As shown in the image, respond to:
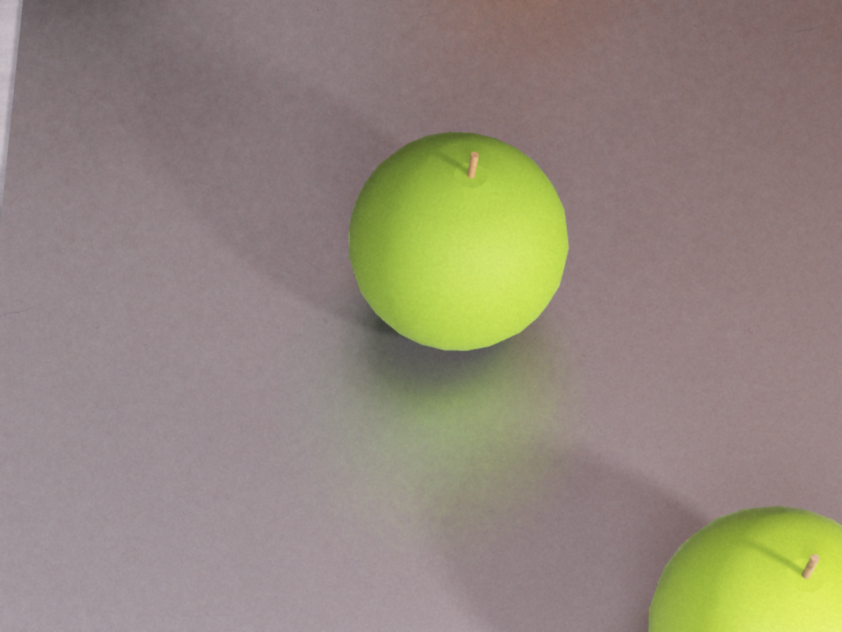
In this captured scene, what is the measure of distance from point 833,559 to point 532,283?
14.0cm

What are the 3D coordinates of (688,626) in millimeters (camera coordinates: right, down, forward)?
(78, 90, 579)

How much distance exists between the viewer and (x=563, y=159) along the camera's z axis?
29.78 inches

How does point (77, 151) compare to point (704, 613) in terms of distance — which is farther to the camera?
point (77, 151)

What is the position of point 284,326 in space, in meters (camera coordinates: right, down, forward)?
(-0.048, 0.004, 0.696)

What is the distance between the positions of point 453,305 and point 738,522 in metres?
0.12

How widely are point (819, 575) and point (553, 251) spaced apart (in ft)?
0.49

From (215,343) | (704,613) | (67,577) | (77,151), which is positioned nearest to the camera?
(704,613)

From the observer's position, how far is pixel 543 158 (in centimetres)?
75.6

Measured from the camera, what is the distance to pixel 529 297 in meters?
0.66

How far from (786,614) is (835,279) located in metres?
0.20

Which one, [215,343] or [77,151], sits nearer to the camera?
[215,343]

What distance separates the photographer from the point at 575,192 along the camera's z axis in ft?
2.45

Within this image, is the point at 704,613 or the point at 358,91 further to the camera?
the point at 358,91

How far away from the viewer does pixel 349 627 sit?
62.9 centimetres

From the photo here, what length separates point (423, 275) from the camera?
25.56 inches

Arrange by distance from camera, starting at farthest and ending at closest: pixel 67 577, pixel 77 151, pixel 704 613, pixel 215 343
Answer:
1. pixel 77 151
2. pixel 215 343
3. pixel 67 577
4. pixel 704 613

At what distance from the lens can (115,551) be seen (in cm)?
63.6

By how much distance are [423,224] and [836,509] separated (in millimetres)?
172

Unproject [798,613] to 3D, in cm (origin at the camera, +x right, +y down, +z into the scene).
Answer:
(10.8, 8.5, 56.9)

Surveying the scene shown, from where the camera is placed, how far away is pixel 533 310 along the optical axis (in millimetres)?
668

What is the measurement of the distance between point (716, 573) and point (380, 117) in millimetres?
255

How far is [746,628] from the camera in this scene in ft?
1.87
